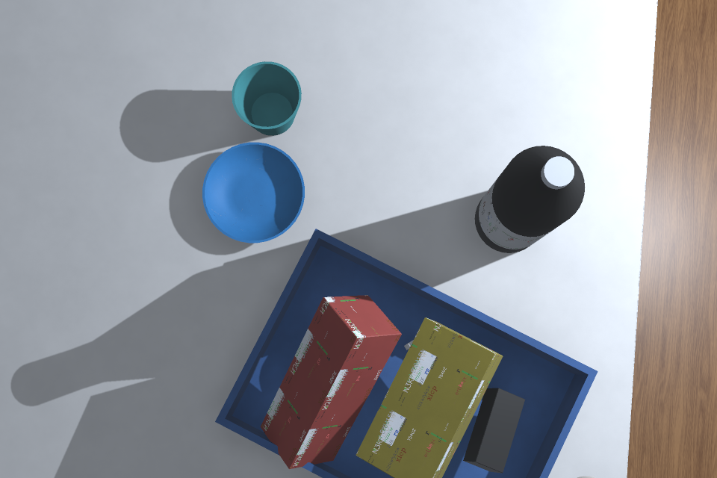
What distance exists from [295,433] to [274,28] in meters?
0.534

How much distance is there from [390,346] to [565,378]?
0.272 metres

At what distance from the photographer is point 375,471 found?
1.227 m

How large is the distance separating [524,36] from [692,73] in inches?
31.48

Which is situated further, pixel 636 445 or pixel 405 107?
pixel 636 445

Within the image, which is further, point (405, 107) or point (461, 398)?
point (405, 107)

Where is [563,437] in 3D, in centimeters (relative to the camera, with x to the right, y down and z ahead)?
(24.3, 23.5, 116.3)

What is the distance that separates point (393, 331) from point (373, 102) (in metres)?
0.346

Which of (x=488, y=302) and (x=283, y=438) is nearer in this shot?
(x=283, y=438)

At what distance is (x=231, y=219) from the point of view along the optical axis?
1263mm

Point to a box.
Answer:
(329, 379)

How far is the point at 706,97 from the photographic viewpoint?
6.429 feet

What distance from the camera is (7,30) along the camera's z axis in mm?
1301

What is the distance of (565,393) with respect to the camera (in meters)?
1.241

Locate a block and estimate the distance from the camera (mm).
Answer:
(494,430), 1159 mm

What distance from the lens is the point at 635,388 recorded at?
188.2 centimetres

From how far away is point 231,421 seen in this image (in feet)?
3.835

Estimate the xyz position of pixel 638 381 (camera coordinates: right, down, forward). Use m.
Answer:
(0.538, 0.273, 1.884)

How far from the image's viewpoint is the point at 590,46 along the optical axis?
1305 mm
